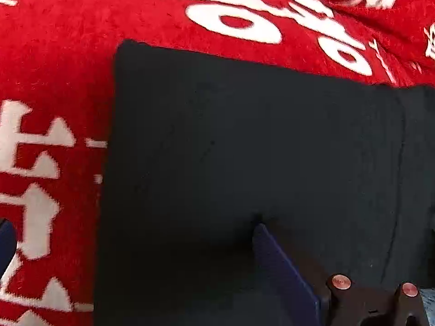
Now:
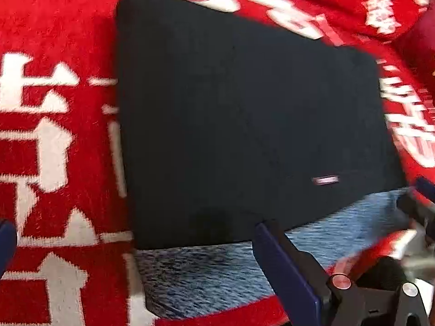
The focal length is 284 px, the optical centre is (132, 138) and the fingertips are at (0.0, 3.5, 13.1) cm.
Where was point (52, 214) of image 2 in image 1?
[32, 279]
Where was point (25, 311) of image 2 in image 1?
out of view
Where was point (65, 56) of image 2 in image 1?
[64, 108]
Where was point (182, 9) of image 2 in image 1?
[188, 62]
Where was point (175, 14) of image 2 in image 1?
[179, 69]
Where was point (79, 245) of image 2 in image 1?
[54, 309]
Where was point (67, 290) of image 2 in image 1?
out of view
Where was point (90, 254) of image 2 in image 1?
[63, 318]
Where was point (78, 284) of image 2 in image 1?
out of view
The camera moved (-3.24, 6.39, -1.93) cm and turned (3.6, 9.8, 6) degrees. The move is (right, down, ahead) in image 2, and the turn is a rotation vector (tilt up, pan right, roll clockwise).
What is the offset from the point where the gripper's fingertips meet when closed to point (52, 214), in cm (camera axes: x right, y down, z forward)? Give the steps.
Same point in image 1: (32, 279)
Lens distortion: too large to triangulate
Estimated depth ≈ 16.1 cm
Right of the camera ≈ -4.8 cm
Down from the camera ≈ 4.6 cm
Offset = (right, down, depth) - fingertips = (-4.8, 4.6, 16.1) - (0.0, 3.5, 13.1) = (-4.8, 1.1, 3.0) cm
Between the fingers? no
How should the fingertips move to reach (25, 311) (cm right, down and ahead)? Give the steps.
Same point in image 1: out of view, so can't triangulate
Estimated depth ≈ 13.8 cm
Right of the camera ≈ -6.4 cm
Down from the camera ≈ 10.4 cm
Offset = (right, down, depth) - fingertips = (-6.4, 10.4, 13.8) - (0.0, 3.5, 13.1) = (-6.4, 6.9, 0.7) cm
Between the fingers? no
